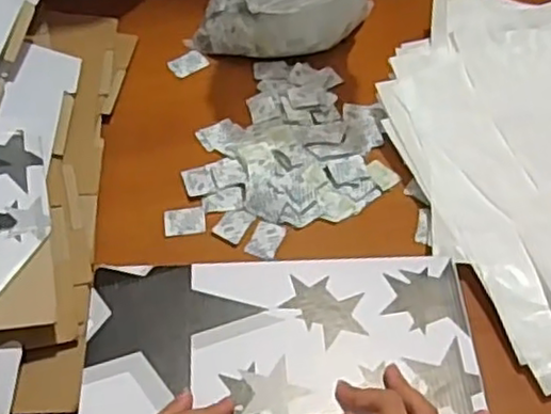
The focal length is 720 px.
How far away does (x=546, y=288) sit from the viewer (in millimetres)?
638

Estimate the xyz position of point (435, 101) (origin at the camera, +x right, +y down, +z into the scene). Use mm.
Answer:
(167, -110, 757)

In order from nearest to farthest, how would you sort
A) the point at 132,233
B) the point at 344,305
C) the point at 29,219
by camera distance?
the point at 344,305
the point at 29,219
the point at 132,233

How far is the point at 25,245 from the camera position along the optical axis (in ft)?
1.953

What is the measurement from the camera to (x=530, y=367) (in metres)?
0.613

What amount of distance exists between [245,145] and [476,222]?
243 millimetres

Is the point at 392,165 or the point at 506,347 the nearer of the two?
the point at 506,347

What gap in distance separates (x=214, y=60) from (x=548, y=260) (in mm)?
423

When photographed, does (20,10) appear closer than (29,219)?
No

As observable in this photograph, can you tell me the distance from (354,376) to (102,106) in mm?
420

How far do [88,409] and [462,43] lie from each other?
21.87 inches

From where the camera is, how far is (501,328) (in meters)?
0.633

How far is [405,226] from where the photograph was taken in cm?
70.8

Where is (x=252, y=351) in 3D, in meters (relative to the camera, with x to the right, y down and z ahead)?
(-0.017, 0.105, 0.525)

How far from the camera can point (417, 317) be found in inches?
21.26

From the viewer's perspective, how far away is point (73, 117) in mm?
739

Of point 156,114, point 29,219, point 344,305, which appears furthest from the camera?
point 156,114

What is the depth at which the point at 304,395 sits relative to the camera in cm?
50.6

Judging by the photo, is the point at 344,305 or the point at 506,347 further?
the point at 506,347

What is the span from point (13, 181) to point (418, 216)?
38.4 cm

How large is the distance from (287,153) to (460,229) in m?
0.186

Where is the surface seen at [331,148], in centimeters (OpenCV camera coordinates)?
(5.8, -6.0, 74.1)

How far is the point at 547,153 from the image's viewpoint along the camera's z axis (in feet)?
2.416
